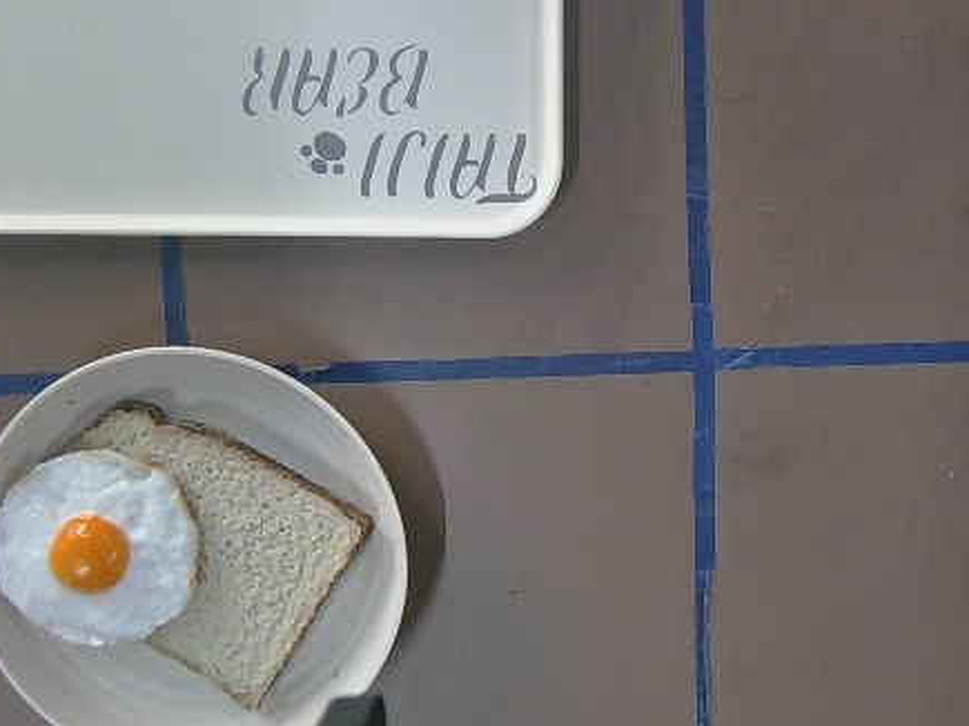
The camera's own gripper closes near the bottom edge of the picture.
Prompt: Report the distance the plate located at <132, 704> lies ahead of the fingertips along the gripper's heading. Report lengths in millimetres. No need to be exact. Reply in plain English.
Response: That'd be 312 mm.

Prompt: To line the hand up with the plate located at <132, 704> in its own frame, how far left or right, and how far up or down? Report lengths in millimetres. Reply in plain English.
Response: Go 243 mm left and 151 mm down.

